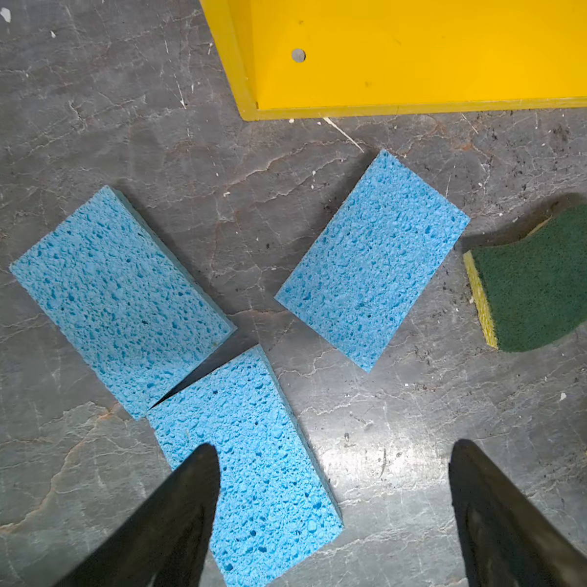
What is the depth gap between the gripper fingertips and the green-topped sponge at pixel 543,282, along the approach direction only?
Approx. 13.0 cm.
Forward distance along the tool axis, fingertips to the pitted light-blue sponge at pixel 109,284?
Approx. 11.9 cm.
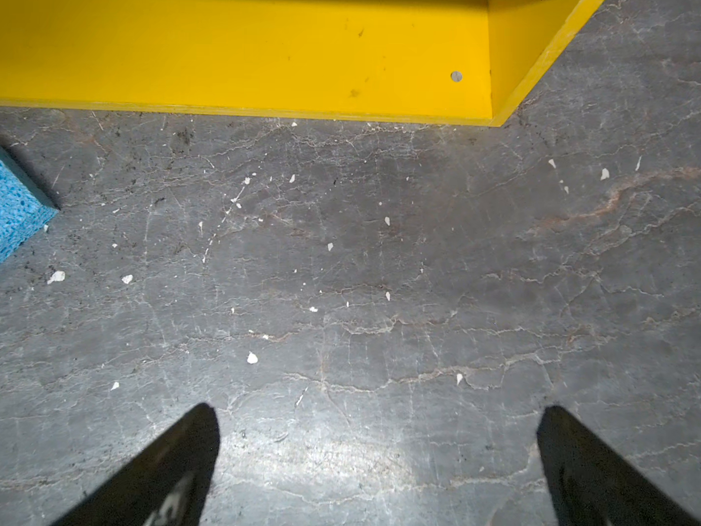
What is the depth gap between the gripper fingertips and the blue sponge at pixel 12,208, along the approach direction only?
Approx. 15.8 cm.
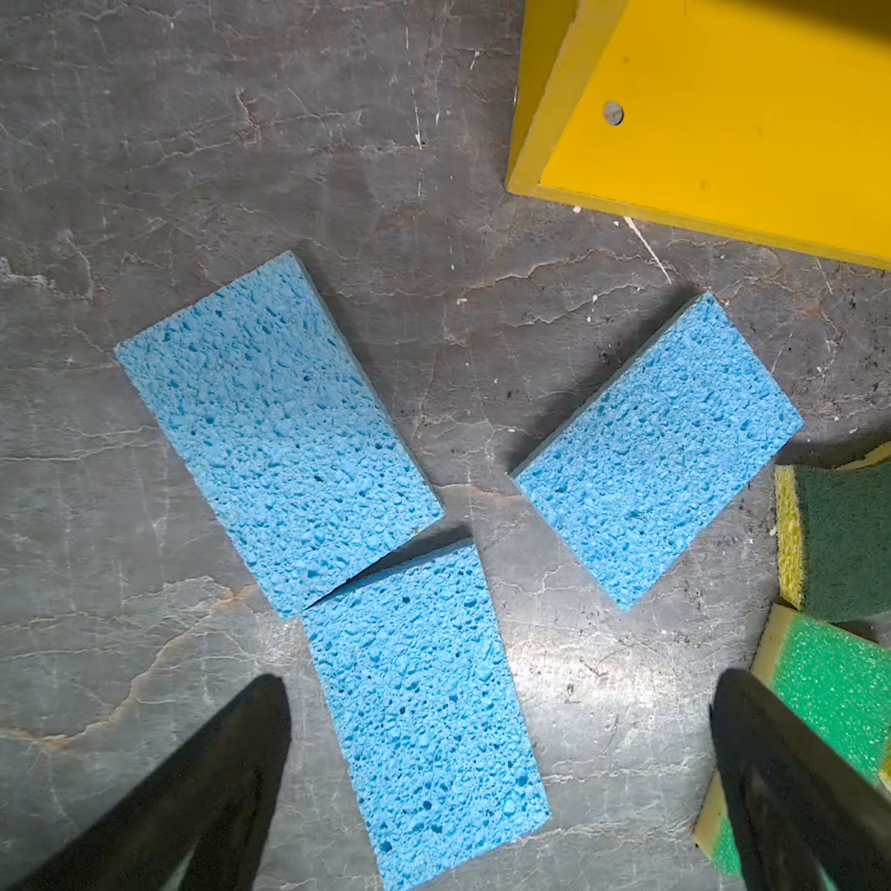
What is the depth gap between the gripper fingertips and the pitted light-blue sponge at pixel 244,373, along the approach direction only?
Approx. 12.2 cm.
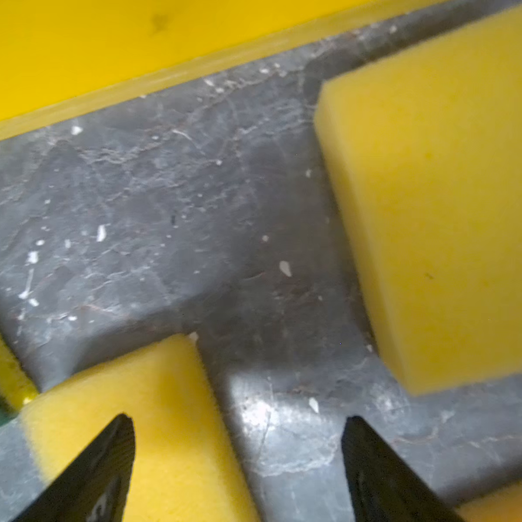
What is the depth gap between the gripper fingertips and the yellow sponge at pixel 463,135, along the approach direction only?
Approx. 4.0 cm.
